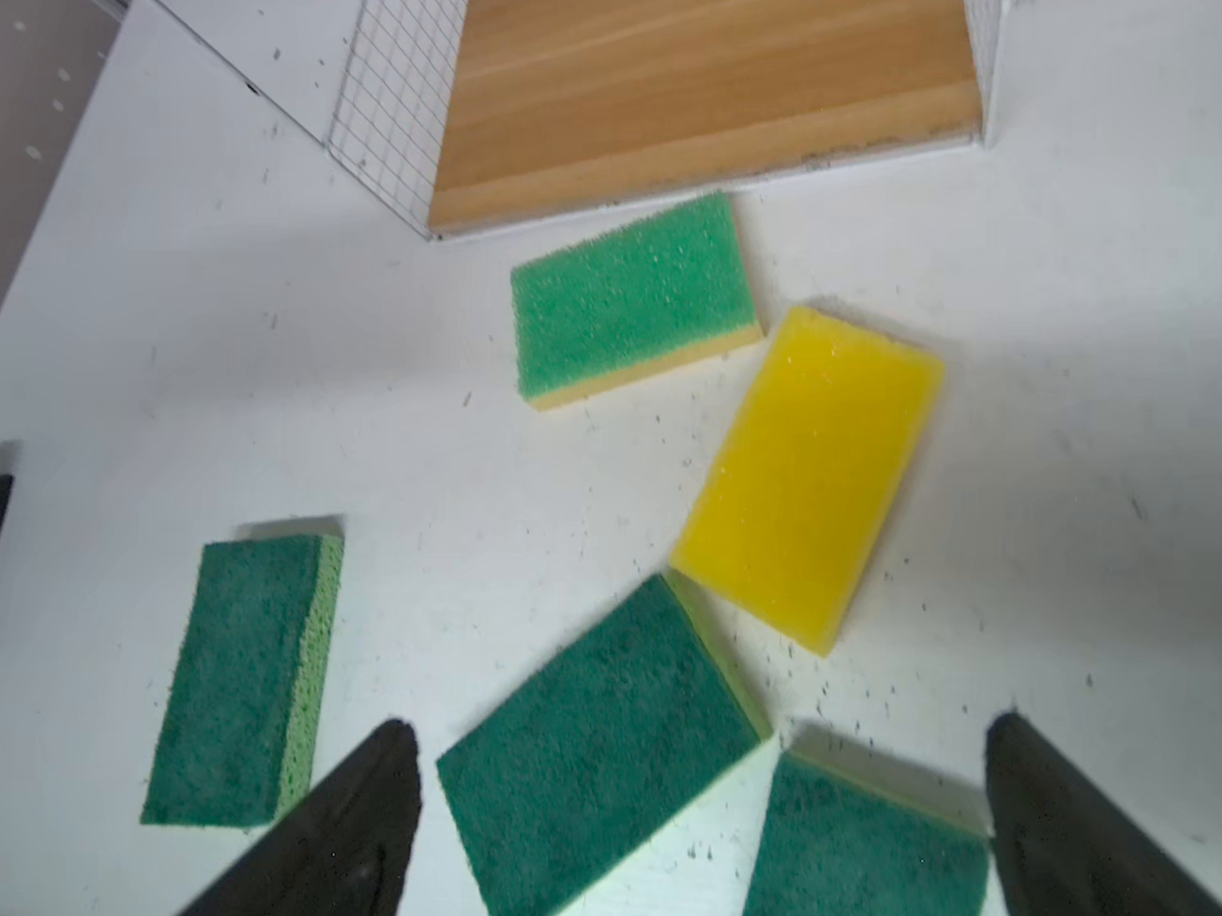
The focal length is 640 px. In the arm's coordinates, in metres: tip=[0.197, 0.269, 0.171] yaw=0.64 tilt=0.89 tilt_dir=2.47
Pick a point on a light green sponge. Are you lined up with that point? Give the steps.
Light green sponge: pixel (630, 295)
Going straight down, the gripper lands at: (825, 693)
Offset right in the picture ≈ -0.076 m
Offset up in the picture ≈ 0.160 m
Picture right, in the arm's axes = (cos(yaw), sin(yaw)) = (cos(0.64), sin(0.64)) = (0.802, 0.597)
Picture up, in the arm's axes = (-sin(yaw), cos(yaw)) = (-0.597, 0.802)
Move = offset right × picture right + offset up × picture up = -0.076 × (0.802, 0.597) + 0.160 × (-0.597, 0.802) = (-0.156, 0.083) m
Goal = tip + move = (0.197, 0.269) + (-0.156, 0.083) = (0.041, 0.352) m
Distance to move = √((-0.156)² + 0.083²) = 0.177 m
Lined up (within 0.02 m)? 0.177 ≥ 0.02, so no
